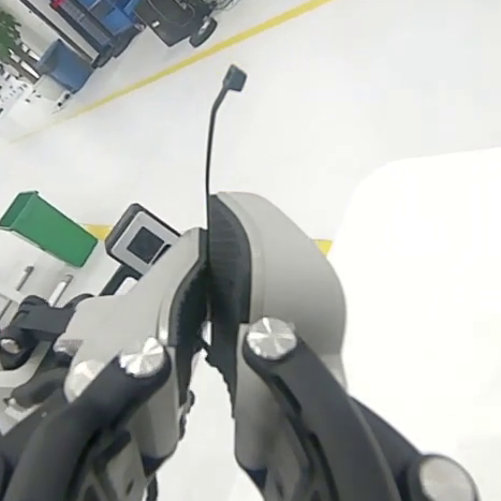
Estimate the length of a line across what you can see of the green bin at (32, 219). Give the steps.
Real span ≈ 48.4 cm
Opposite edges: (10, 206), (92, 249)
Span in the image = √((92 - 10)² + (249 - 206)²) = 93 px
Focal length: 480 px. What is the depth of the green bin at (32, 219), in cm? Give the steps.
Distance = focal length · real span / span in the image = 480 · 48.4 / 93 = 249.8 cm
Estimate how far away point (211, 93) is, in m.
2.79
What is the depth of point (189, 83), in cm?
315.2
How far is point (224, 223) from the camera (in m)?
0.12
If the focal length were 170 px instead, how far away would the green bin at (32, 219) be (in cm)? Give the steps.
Distance = focal length · real span / span in the image = 170 · 48.4 / 93 = 88.5 cm
